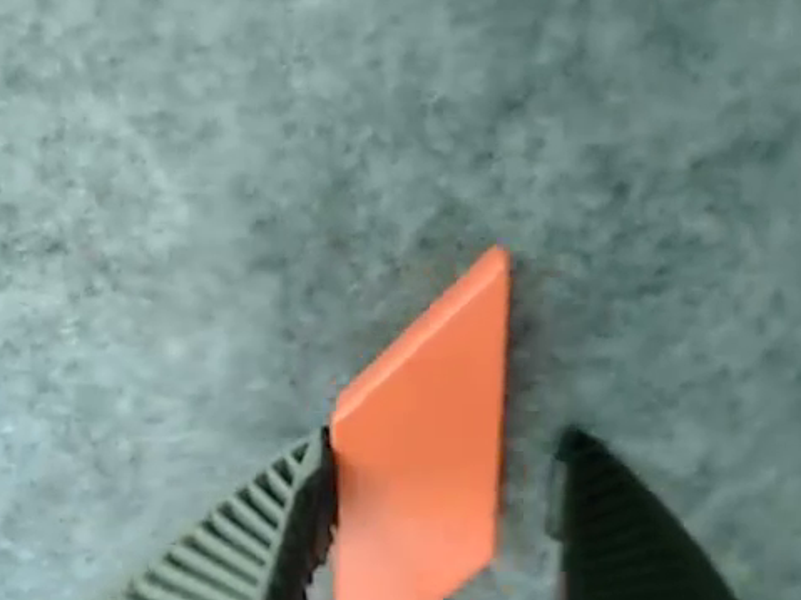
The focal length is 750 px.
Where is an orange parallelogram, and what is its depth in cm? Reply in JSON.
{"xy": [420, 448], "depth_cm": 11.2}
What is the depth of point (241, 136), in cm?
10.3
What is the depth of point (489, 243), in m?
0.108
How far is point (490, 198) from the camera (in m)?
0.106
